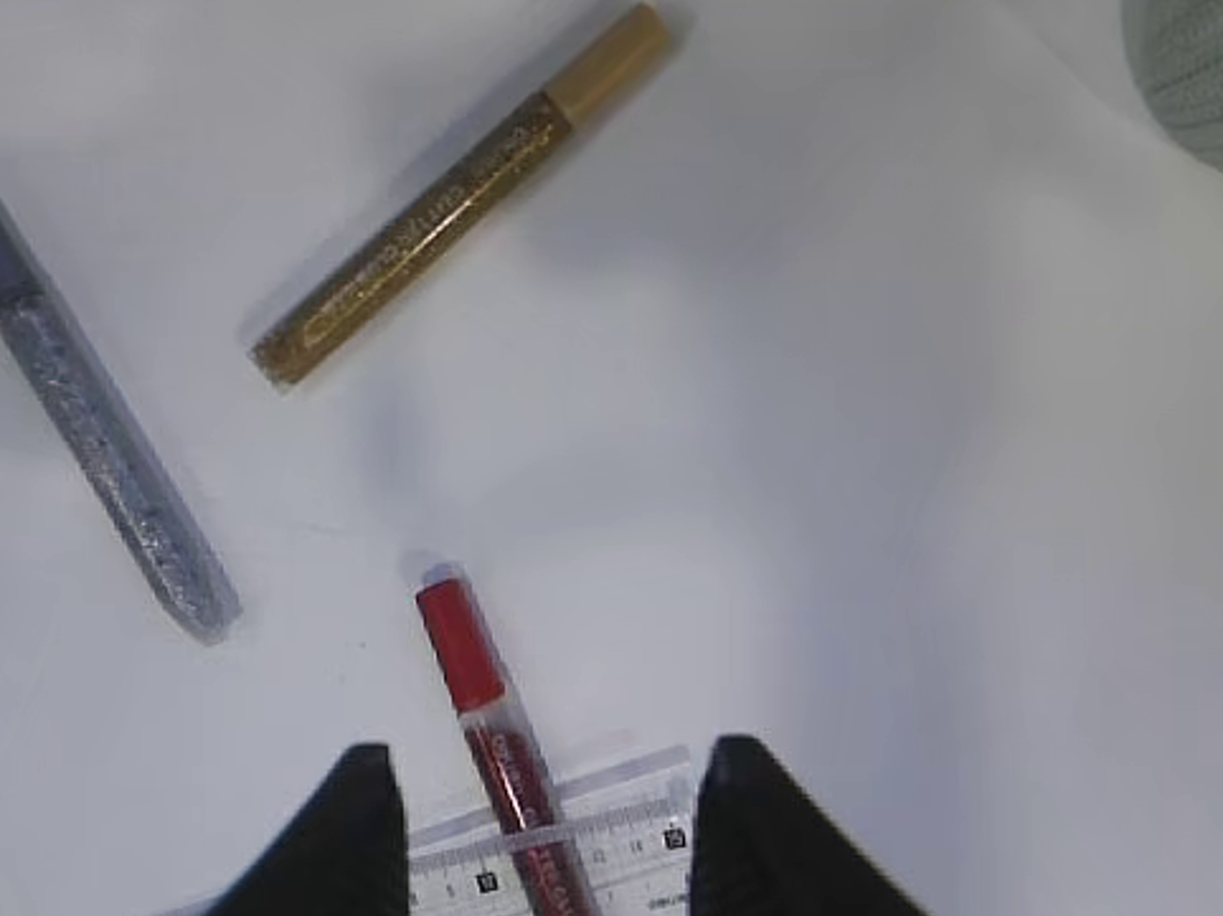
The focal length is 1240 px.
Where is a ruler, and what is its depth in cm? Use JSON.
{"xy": [630, 810], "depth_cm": 32.5}
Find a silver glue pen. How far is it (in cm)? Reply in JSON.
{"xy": [95, 422], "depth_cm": 31.7}
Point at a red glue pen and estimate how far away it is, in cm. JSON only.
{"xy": [493, 726], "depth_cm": 32.1}
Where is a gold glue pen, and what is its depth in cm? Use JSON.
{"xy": [625, 54], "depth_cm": 30.3}
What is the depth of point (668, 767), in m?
0.33
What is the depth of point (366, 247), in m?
0.31
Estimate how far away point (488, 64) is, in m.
0.31
